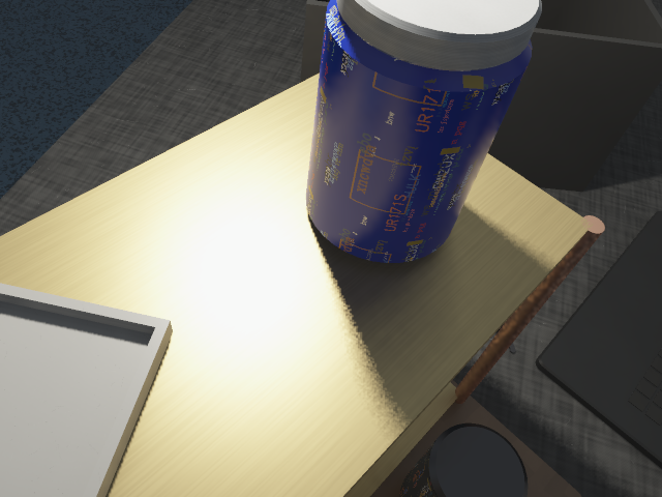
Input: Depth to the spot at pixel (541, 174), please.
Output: Close to 73 cm.
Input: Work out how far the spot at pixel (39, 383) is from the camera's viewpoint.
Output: Around 23 cm.
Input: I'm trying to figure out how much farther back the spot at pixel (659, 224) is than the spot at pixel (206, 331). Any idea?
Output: 45 cm behind.
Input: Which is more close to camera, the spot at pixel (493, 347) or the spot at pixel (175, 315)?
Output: Going with the spot at pixel (175, 315).
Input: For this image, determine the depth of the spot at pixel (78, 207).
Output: Around 29 cm.
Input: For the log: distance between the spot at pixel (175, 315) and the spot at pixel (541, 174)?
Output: Close to 60 cm.
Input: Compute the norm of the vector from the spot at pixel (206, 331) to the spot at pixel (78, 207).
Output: Somewhere around 11 cm.
